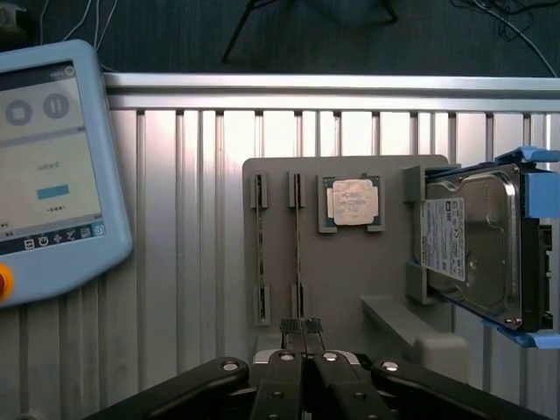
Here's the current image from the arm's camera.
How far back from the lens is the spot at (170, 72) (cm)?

The camera is 116.1 centimetres from the spot at (170, 72).

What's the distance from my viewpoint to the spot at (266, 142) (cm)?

The depth is 34.9 centimetres.

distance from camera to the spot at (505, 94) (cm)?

The spot at (505, 94) sits about 35.8 centimetres away.

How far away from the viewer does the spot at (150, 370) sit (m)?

Around 0.346 metres.

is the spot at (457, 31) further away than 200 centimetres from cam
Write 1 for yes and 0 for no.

0

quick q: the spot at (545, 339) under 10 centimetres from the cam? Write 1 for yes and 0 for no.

0

